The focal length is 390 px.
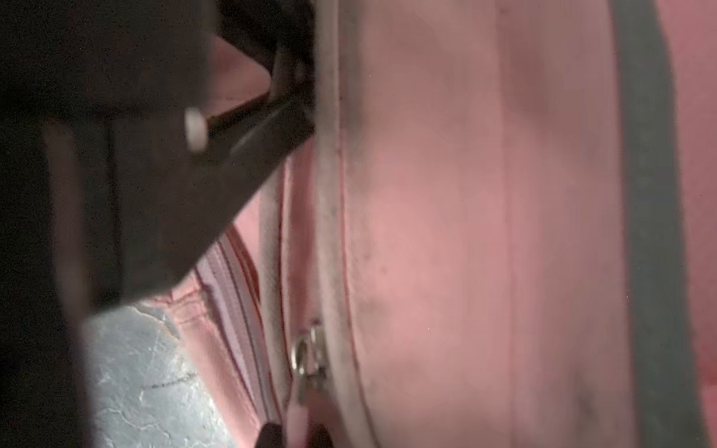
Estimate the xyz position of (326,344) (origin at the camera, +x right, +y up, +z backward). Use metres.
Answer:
(-0.009, -0.027, -0.096)

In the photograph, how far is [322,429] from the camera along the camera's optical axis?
9.0 cm

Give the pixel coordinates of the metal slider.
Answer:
(308,353)

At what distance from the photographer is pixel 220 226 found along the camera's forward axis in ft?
0.193

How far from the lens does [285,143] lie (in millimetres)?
84

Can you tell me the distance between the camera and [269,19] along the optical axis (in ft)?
0.250

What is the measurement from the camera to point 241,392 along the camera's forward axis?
0.481 feet

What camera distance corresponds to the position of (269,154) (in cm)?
7.6

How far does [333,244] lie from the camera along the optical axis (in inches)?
3.56

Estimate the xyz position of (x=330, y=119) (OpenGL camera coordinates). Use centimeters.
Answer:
(-0.7, 2.2, -9.0)

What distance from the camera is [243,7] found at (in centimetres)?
7.0
